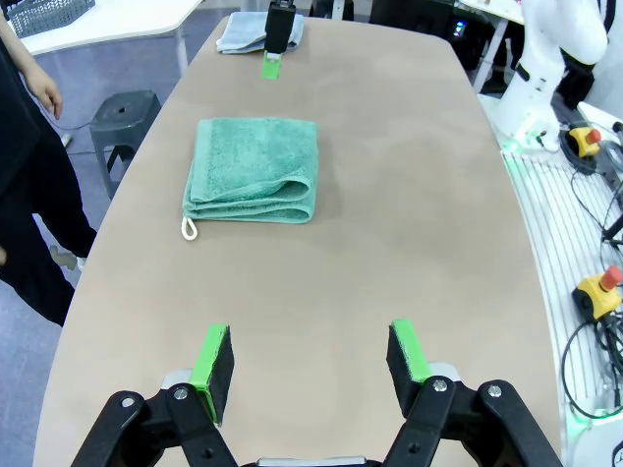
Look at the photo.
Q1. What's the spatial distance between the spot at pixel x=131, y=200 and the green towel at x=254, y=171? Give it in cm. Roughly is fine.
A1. 18 cm

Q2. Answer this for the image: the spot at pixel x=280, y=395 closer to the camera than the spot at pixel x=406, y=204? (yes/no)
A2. Yes

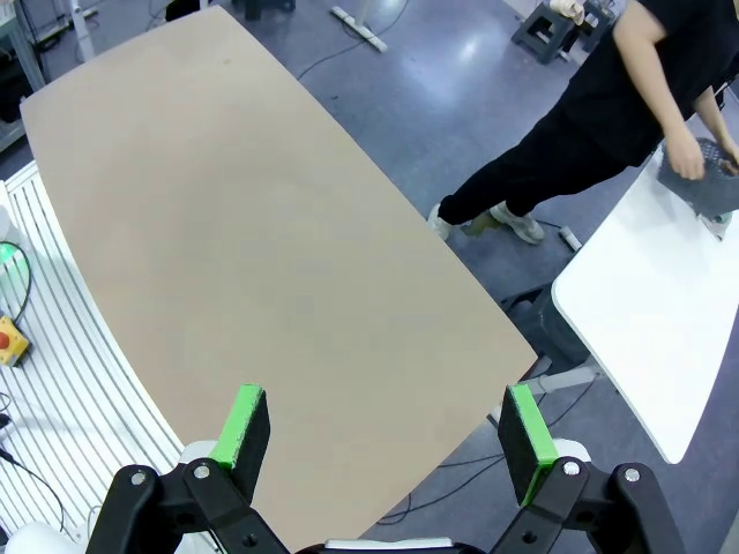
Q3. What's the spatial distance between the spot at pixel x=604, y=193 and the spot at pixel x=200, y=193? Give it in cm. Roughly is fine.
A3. 238 cm

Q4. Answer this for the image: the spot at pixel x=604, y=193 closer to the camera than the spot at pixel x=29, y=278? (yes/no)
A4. No

